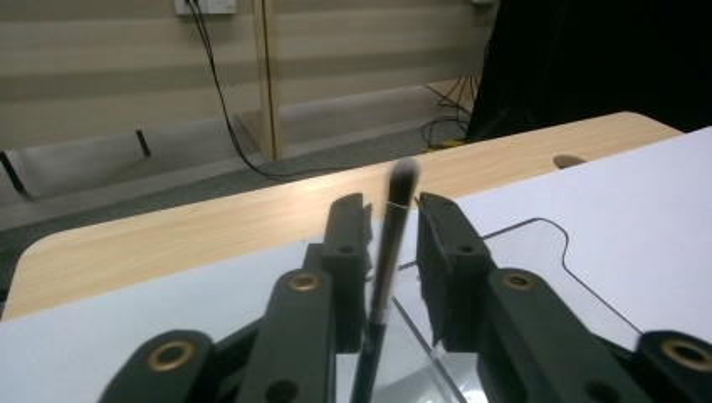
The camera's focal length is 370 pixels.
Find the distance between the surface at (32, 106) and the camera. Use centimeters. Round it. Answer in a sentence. The estimated depth of the surface at (32, 106) from the camera is 103 centimeters.
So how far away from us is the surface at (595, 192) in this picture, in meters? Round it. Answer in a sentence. From where the picture was taken, the surface at (595, 192) is about 0.36 meters away.
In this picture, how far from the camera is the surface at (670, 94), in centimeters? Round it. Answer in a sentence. The depth of the surface at (670, 94) is 98 centimeters.
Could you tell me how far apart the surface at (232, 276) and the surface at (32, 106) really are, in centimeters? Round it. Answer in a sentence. Between the surface at (232, 276) and the surface at (32, 106), the distance is 120 centimeters.
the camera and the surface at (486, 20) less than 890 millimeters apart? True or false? False
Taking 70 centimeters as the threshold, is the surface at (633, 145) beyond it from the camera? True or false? False
